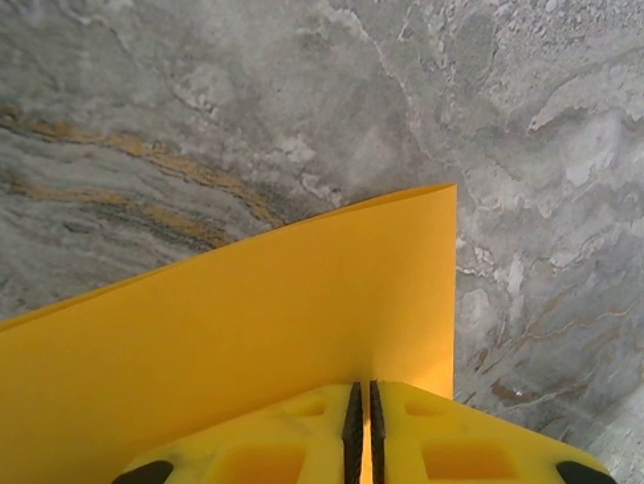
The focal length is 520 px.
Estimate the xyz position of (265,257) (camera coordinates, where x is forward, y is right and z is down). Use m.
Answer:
(0.076, -0.008, 0.002)

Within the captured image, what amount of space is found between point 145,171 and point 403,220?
0.143 ft

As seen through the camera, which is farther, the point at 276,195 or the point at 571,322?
the point at 571,322

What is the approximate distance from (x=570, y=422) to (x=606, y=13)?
11.3 centimetres

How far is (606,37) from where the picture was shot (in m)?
0.11

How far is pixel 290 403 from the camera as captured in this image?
8.0cm

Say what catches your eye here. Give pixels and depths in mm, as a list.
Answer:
- sheet (231,333): 77 mm

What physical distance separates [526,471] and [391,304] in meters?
0.04

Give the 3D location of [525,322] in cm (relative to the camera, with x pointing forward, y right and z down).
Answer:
(12.3, 4.9, 1.9)

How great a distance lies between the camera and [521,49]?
0.10 m

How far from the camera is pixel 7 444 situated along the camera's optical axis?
0.07 metres

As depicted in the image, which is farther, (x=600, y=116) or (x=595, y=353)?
(x=595, y=353)

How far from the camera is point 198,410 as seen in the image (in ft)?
0.25

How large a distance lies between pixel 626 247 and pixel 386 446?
0.369ft

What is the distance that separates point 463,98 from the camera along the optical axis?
91 millimetres

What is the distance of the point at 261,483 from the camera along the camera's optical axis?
0.238ft

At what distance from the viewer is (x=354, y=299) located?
88 mm

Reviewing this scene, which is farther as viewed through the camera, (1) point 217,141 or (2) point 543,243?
(2) point 543,243
